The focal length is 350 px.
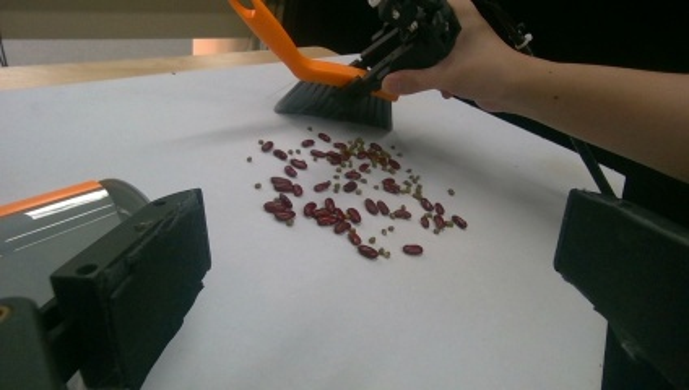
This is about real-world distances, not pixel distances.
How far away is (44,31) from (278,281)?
4.950ft

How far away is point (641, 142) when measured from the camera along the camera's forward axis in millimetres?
307

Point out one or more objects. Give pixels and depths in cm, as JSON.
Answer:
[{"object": "brush", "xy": [329, 86], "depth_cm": 38.9}]

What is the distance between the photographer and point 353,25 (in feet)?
4.20

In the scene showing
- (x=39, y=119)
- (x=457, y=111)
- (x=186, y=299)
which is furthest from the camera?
(x=457, y=111)

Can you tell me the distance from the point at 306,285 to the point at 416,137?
28.6 centimetres

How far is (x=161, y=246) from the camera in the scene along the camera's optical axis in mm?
71

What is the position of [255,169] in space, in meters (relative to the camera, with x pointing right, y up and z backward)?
(-0.077, 0.022, -0.308)

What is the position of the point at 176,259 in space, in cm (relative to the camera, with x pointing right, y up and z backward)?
(-3.6, -1.4, -7.6)

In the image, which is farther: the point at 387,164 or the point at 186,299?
the point at 387,164

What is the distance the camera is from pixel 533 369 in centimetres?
21.2

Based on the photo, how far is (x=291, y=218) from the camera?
0.27 metres

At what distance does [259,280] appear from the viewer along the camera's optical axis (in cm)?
21.7

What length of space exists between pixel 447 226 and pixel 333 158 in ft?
0.42

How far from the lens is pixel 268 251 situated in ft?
0.78

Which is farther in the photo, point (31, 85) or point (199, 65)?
point (199, 65)

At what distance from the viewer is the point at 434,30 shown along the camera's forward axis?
0.973 ft

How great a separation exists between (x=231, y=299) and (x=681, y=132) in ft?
1.21
